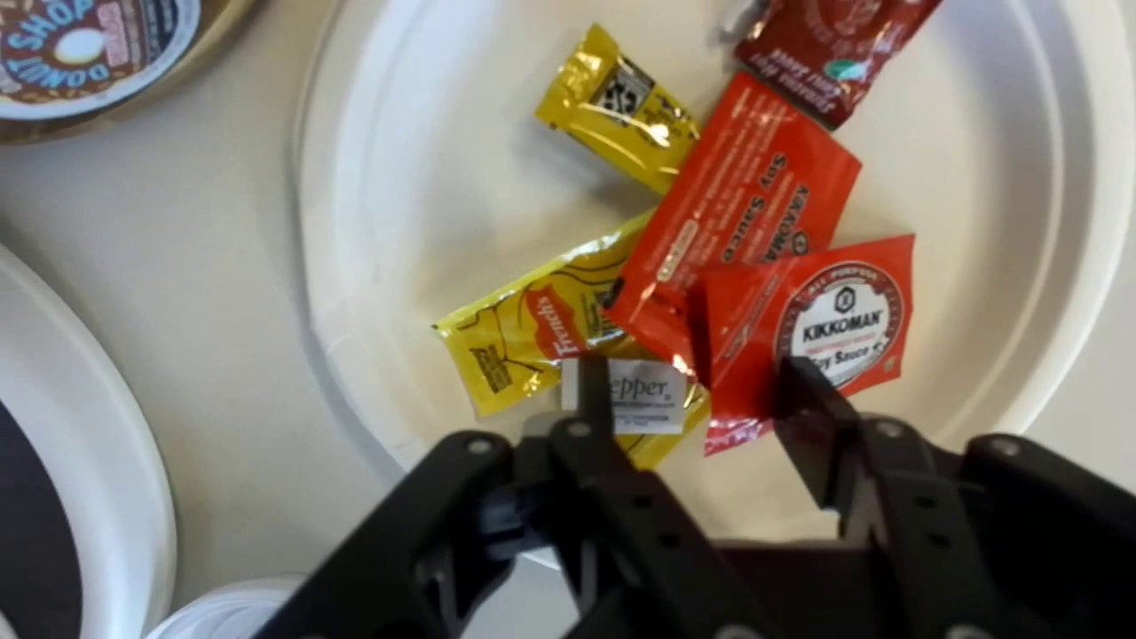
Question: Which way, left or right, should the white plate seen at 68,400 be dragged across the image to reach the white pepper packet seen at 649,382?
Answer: Right

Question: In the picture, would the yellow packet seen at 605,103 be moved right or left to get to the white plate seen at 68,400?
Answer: Left

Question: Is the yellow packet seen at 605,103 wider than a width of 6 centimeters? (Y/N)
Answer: N

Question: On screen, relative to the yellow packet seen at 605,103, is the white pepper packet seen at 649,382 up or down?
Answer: Down

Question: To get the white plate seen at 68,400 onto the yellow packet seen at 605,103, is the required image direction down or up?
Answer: Up

